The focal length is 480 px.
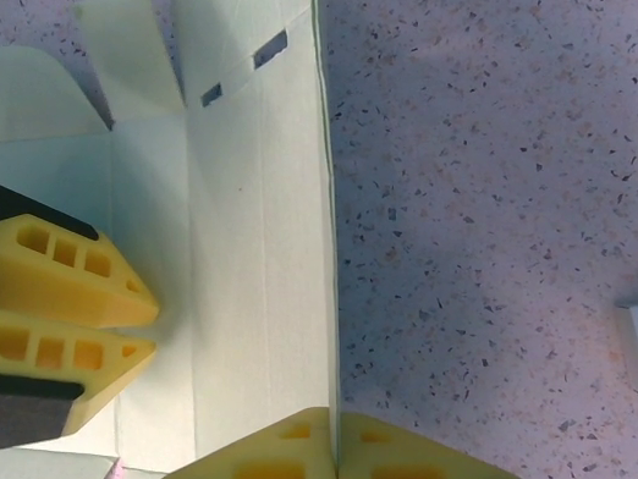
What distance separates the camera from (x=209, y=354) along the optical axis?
0.184 m

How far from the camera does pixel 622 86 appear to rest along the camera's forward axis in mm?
168

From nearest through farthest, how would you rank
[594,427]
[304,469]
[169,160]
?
[304,469], [594,427], [169,160]

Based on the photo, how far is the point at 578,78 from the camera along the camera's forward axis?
171 mm

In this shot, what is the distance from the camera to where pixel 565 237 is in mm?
169

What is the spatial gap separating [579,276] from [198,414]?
0.154m

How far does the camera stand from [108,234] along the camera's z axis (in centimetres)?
20.8

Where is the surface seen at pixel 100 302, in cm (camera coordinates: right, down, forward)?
(-7.9, 2.3, 17.3)

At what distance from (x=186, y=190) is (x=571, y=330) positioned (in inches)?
6.13

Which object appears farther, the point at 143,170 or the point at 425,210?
the point at 143,170

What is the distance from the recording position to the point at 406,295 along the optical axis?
0.180 m

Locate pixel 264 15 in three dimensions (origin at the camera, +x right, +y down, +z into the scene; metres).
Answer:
(-0.017, -0.069, 0.149)

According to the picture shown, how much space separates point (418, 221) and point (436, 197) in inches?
0.45

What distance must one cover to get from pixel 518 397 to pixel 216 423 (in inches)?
4.41

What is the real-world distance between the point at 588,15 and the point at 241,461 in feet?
0.616

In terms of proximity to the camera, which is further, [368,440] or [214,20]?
[214,20]

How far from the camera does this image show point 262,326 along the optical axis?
0.154m

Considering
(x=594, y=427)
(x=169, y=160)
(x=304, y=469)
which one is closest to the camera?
(x=304, y=469)

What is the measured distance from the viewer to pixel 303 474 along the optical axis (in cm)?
6.9

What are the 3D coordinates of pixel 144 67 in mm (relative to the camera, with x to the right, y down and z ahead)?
(-68, -67, 190)

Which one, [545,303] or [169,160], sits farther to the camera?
[169,160]

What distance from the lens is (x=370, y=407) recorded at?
18.0 centimetres

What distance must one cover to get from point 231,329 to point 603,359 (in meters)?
0.132
